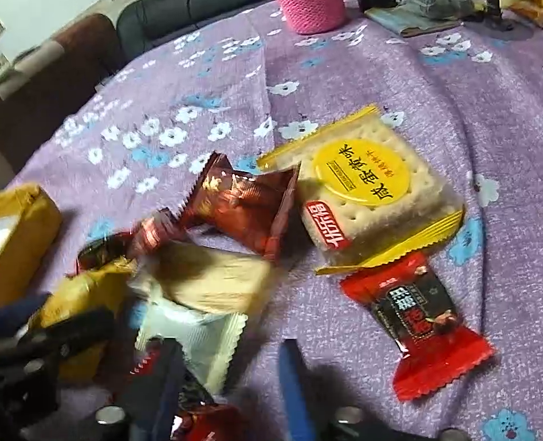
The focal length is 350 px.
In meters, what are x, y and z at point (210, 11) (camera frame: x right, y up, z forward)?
(-0.215, 0.842, 1.223)

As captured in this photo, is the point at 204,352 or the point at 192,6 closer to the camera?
the point at 204,352

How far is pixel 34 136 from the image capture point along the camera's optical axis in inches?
45.18

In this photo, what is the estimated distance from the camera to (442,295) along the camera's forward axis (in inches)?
4.53

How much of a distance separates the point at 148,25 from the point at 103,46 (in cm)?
33.8

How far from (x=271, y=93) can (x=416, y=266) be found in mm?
200

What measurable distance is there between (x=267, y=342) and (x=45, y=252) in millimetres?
220

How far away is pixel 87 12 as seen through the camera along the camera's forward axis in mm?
1485

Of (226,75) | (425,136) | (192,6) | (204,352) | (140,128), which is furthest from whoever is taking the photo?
(192,6)

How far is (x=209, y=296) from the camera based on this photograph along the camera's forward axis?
6.02 inches

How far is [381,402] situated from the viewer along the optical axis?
108mm

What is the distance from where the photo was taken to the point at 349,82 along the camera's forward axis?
0.258m

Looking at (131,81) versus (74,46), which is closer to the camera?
(131,81)

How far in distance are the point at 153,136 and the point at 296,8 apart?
226 millimetres

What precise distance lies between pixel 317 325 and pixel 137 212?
0.162 meters

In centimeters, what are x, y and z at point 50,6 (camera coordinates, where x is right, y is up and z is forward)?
(-118.3, 127.1, 144.4)

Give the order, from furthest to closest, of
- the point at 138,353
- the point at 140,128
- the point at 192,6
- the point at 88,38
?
the point at 88,38
the point at 192,6
the point at 140,128
the point at 138,353

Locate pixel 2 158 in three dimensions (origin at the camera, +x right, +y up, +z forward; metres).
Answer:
(-0.991, 0.265, 1.027)

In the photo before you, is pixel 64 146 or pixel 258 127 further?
pixel 64 146

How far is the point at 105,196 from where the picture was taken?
27.8 centimetres

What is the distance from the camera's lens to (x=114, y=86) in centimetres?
53.2

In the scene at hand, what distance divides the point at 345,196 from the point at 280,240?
3.6cm

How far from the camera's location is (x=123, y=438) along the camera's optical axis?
0.065 m
